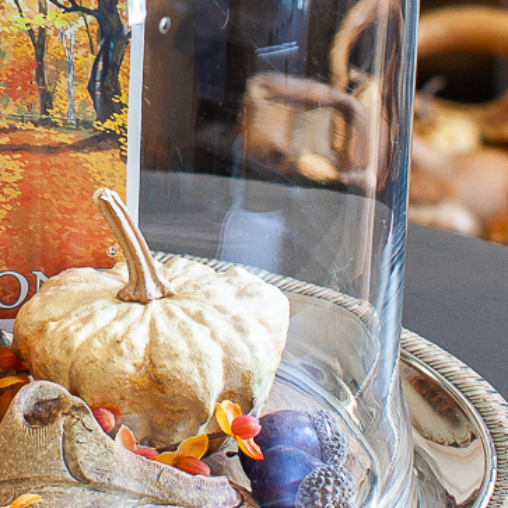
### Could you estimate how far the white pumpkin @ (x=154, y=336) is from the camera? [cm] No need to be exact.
60 centimeters

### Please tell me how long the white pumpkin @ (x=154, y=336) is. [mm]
74 millimeters

